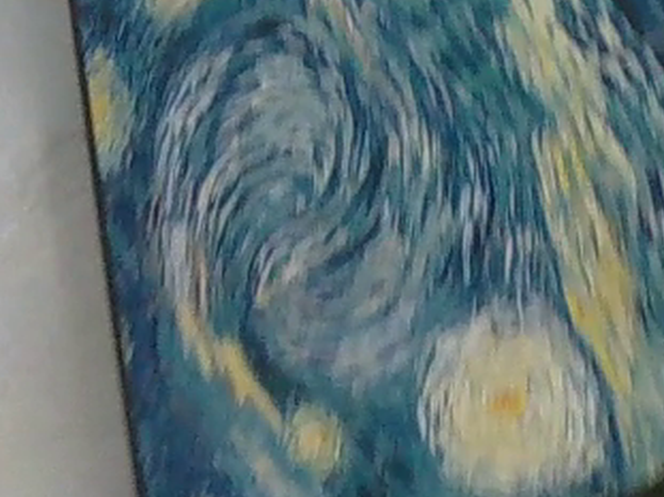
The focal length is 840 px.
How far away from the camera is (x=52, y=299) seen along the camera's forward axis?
22.0cm

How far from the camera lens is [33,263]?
0.219 m

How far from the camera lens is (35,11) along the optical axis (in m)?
0.223

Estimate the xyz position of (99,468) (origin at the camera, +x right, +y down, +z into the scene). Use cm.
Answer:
(-6.2, 5.8, 22.0)

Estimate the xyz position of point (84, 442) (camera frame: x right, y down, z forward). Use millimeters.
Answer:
(-65, 51, 220)

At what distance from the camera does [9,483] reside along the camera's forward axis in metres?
0.212

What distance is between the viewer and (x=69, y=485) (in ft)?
0.713

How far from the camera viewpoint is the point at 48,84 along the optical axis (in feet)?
0.732

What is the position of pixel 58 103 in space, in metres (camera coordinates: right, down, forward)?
(-0.069, -0.036, 0.224)

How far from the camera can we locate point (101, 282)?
224 millimetres

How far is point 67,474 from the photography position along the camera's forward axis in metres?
0.218

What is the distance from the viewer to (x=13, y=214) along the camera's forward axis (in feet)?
0.714
